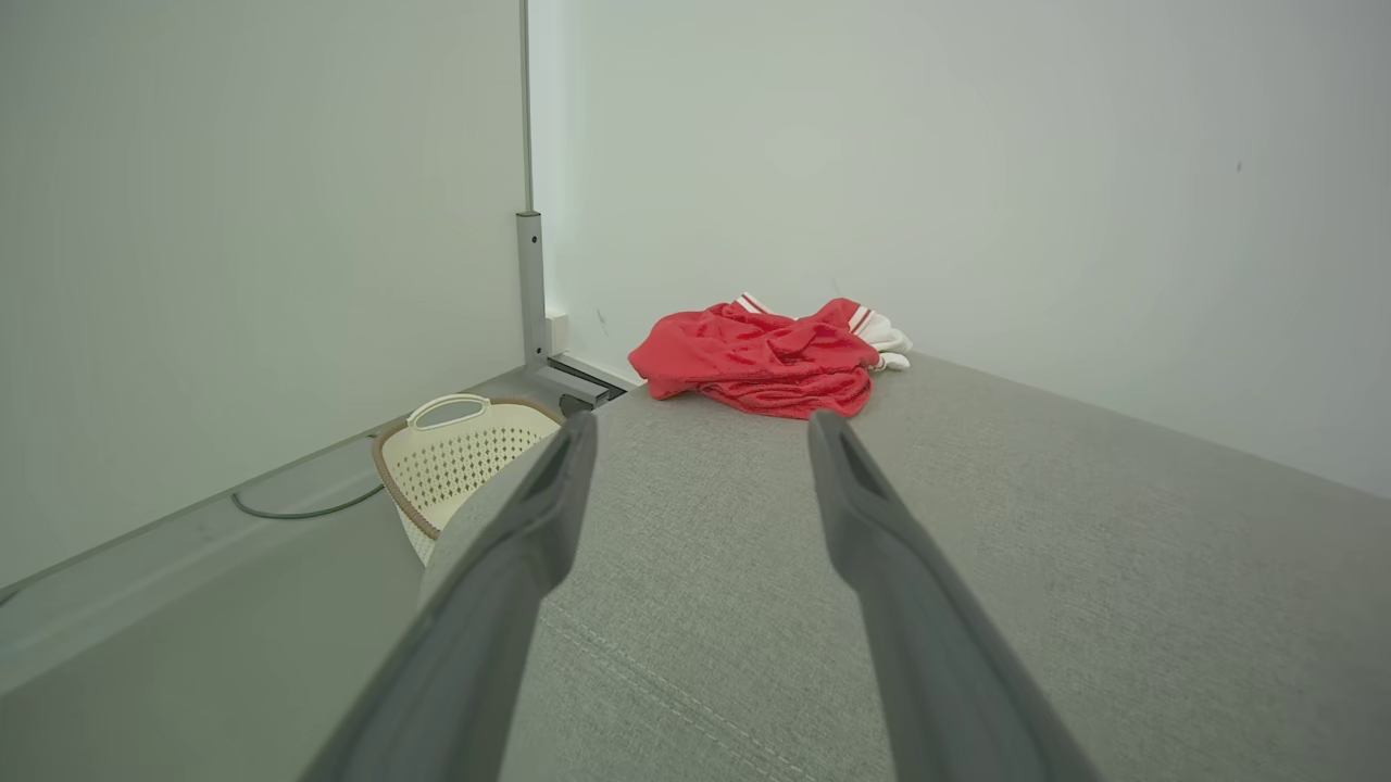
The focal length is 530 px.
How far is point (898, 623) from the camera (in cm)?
6.9
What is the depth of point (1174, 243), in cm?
57.2
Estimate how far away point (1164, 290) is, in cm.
58.9
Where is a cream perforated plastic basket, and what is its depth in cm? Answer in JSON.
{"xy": [437, 459], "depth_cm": 80.6}
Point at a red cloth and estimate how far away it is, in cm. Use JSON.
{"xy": [779, 365], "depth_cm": 43.0}
